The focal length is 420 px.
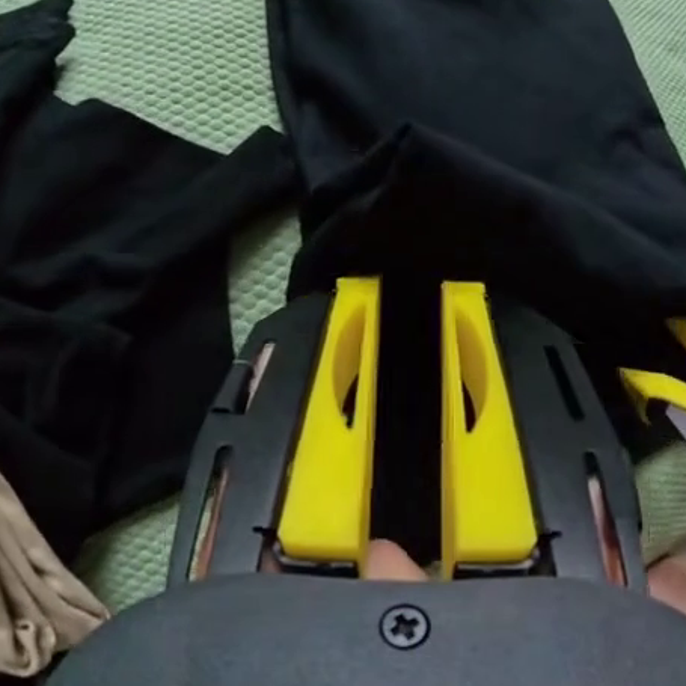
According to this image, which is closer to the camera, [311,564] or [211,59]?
[311,564]

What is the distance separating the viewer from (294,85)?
0.212 metres

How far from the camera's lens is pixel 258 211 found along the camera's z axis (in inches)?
7.96

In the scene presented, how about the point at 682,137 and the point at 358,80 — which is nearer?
the point at 358,80

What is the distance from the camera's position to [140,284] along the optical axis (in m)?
0.183

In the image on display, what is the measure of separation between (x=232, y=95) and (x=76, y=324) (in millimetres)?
146

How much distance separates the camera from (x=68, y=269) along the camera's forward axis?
176 millimetres

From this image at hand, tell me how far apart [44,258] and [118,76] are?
114 millimetres

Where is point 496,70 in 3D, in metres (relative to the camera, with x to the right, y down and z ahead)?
(0.099, -0.185, 0.234)

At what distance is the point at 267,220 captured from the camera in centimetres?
20.9

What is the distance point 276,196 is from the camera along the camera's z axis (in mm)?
203

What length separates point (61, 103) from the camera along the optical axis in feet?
0.582

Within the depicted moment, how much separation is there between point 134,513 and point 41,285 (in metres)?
0.117

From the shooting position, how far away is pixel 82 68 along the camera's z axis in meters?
0.193

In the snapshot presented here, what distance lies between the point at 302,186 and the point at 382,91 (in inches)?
3.01

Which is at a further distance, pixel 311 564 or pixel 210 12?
pixel 210 12

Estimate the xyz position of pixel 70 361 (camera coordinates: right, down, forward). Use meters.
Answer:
(-0.121, 0.010, 0.168)

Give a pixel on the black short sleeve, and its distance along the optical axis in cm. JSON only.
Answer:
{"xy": [468, 83], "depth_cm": 22.7}
